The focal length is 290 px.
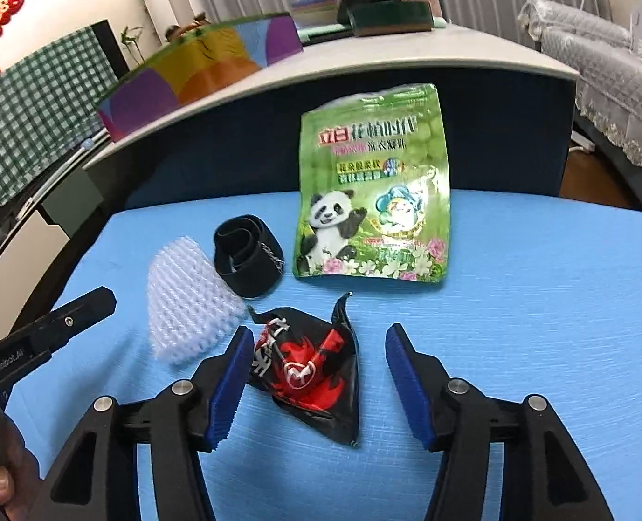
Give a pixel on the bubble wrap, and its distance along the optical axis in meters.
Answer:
(184, 302), 0.163 meters

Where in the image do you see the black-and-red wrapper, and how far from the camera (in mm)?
(310, 367), 115 mm

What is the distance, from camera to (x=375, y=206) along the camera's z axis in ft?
0.524

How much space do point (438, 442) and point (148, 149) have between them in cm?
34.3

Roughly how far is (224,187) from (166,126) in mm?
89

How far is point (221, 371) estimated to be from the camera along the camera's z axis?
8.6 centimetres

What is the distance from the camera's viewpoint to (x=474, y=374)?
0.363 feet

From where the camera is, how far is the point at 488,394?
10.2 cm

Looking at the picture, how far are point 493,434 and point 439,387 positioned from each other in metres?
0.024

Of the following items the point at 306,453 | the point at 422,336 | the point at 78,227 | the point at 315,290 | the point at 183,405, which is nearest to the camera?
the point at 183,405

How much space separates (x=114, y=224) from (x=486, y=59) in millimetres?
467

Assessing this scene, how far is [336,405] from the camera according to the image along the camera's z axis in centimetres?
11.3

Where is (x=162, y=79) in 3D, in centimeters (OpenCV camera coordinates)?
(-16.7, -19.2, 22.4)

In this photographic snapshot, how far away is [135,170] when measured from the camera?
0.290 metres

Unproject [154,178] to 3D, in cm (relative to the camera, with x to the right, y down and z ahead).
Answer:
(-19.9, -9.8, 29.2)

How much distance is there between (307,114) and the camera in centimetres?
18.6

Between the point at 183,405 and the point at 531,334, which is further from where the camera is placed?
the point at 531,334

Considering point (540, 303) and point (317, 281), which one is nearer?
point (540, 303)

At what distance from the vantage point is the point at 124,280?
236 mm
